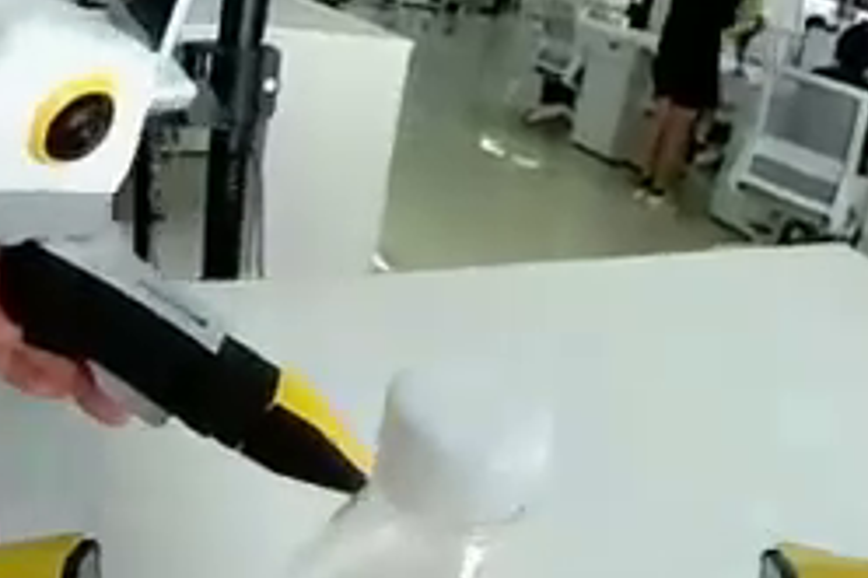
The width of the cap at pixel (x=467, y=439) is 30 mm.
